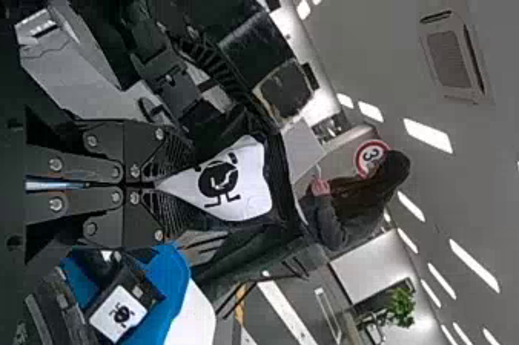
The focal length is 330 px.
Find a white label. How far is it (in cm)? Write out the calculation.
Location: (119, 315)
Opposite edges: (103, 333), (134, 298)
Span in the image = sqrt((134 - 103)^2 + (333 - 298)^2) = 47 px
True span: about 5.8 cm
Distance = focal length * true span / span in the image = 330 * 5.8 / 47 = 40.7 cm
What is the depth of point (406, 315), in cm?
796.0
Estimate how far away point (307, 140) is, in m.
1.523
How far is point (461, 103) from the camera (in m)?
3.263
